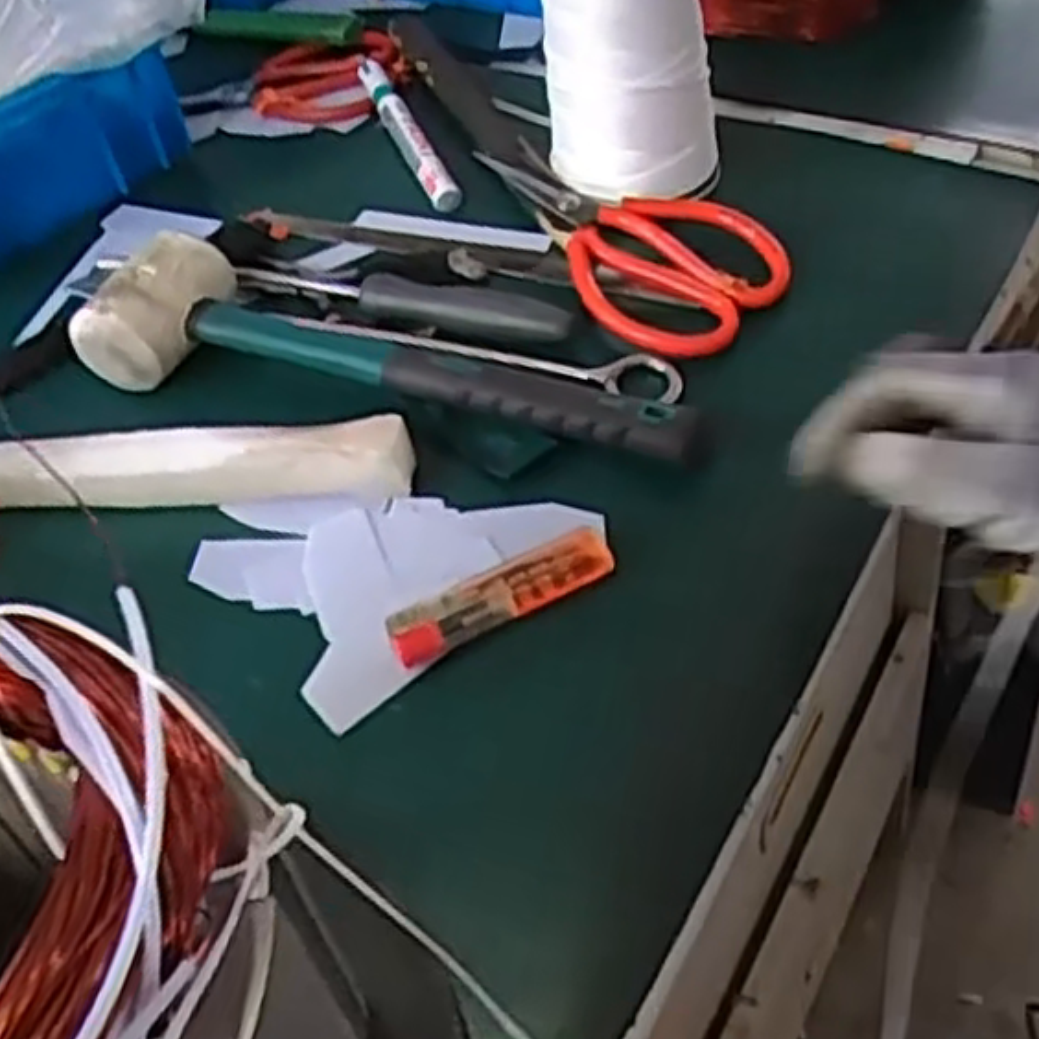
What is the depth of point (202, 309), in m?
0.516
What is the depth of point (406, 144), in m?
0.680
